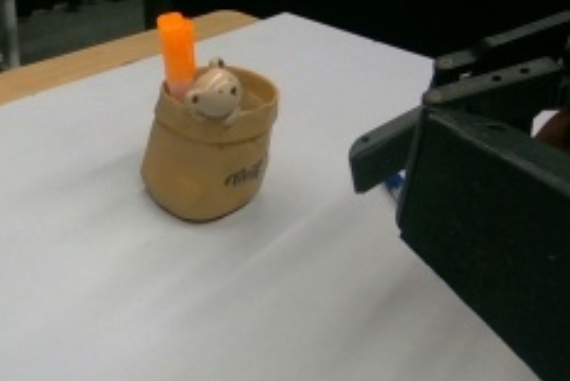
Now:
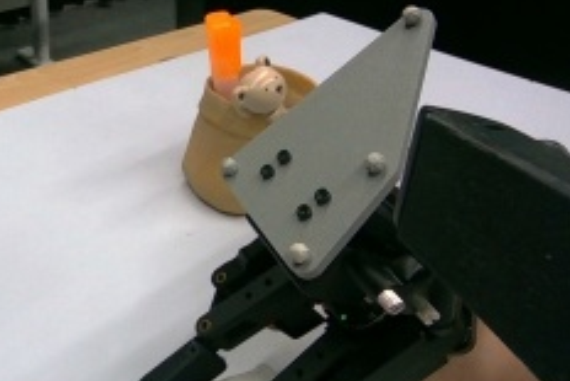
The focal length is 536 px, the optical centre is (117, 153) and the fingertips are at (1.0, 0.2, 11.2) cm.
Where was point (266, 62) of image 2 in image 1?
[220, 64]
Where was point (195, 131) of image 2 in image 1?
[152, 136]
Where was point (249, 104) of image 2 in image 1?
[203, 107]
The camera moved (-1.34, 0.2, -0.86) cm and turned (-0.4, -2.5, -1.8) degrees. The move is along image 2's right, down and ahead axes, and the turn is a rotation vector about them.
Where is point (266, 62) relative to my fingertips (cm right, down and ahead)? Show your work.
In image 1: (220, 64)
Lens distortion: small
Corrected for the turn = (220, 64) rotated by (0.4, 2.5, 1.8) degrees = (247, 63)
Disparity in x = 247 - 266 = -19 px
Pixels from centre = 247 - 117 = 130 px
Depth = (focal length × move right - pixels from centre × move ahead) / disparity = (536 × (-1.34) - 130 × (-0.86)) / (-19) = (-718.24 - (-111.8)) / (-19) = -606.44 / (-19) = 31.9 cm
Right of the camera = (x - centre x) × depth / focal length = (266 - 117) × 31.9 / 536 = 8.9 cm
Down from the camera = (y - centre y) × depth / focal length = (62 - 153) × 31.9 / 536 = -5.4 cm
Offset = (right, down, depth) - fingertips = (8.9, -5.4, 31.9) - (1.0, 0.2, 11.2) = (7.9, -5.6, 20.7) cm
Between the fingers? no
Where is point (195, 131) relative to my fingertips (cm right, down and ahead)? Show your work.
In image 1: (152, 136)
Lens distortion: small
Corrected for the turn = (152, 136) rotated by (0.4, 2.5, 1.8) degrees = (176, 134)
Disparity in x = 176 - 195 = -19 px
Pixels from centre = 176 - 117 = 59 px
Depth = (focal length × move right - pixels from centre × move ahead) / disparity = (536 × (-1.34) - 59 × (-0.86)) / (-19) = (-718.24 - (-50.74)) / (-19) = -667.5 / (-19) = 35.1 cm
Right of the camera = (x - centre x) × depth / focal length = (195 - 117) × 35.1 / 536 = 5.1 cm
Down from the camera = (y - centre y) × depth / focal length = (131 - 153) × 35.1 / 536 = -1.4 cm
Offset = (right, down, depth) - fingertips = (5.1, -1.4, 35.1) - (1.0, 0.2, 11.2) = (4.1, -1.6, 23.9) cm
Between the fingers? no
